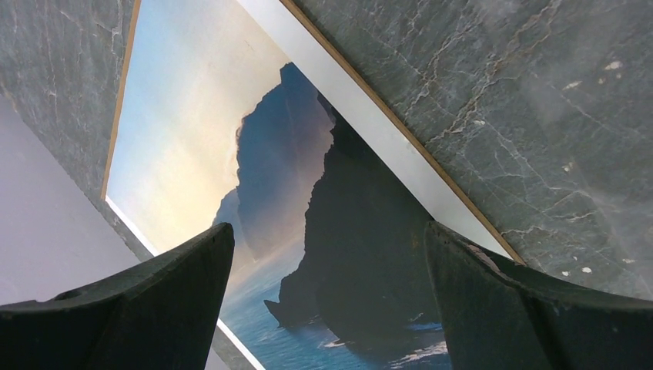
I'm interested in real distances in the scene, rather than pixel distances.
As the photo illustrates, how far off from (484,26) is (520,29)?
1.1 cm

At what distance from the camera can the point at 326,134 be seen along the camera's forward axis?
159 mm

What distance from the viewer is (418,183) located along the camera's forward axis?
0.146 metres

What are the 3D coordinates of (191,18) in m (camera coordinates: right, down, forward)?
(-0.072, -0.085, 0.168)

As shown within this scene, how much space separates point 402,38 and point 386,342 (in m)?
0.178

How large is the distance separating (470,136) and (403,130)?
2.6cm

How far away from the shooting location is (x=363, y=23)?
0.130 metres

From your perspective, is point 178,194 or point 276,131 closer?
point 276,131

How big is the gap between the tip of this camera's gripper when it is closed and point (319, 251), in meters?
0.058

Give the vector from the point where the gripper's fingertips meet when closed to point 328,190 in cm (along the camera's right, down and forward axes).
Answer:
(0.0, -1.6, 2.6)

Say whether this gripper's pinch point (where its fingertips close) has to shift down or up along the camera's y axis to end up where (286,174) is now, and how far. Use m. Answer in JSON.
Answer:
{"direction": "up", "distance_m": 0.025}

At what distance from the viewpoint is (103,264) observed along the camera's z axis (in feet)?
1.381

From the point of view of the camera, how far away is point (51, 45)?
0.259 m

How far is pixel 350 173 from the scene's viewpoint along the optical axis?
0.163m

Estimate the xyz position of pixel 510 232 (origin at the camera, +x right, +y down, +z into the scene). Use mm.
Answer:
(74, 19, 138)

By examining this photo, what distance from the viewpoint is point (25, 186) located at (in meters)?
0.399

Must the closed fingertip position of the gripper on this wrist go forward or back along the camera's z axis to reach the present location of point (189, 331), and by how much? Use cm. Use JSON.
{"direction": "back", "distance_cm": 4.8}

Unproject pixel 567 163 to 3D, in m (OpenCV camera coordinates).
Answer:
(0.083, -0.008, 0.116)

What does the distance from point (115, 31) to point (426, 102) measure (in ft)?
0.669

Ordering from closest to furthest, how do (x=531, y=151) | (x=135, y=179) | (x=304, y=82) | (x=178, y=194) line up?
1. (x=531, y=151)
2. (x=304, y=82)
3. (x=178, y=194)
4. (x=135, y=179)

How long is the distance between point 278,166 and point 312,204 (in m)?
0.029

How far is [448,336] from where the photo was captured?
119 millimetres

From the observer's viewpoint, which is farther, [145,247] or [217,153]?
[145,247]

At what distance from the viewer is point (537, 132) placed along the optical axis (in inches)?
4.58

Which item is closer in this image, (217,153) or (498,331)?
(498,331)

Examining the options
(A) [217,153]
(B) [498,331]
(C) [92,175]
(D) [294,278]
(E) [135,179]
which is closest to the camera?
(B) [498,331]

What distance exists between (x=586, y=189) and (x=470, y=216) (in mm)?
41
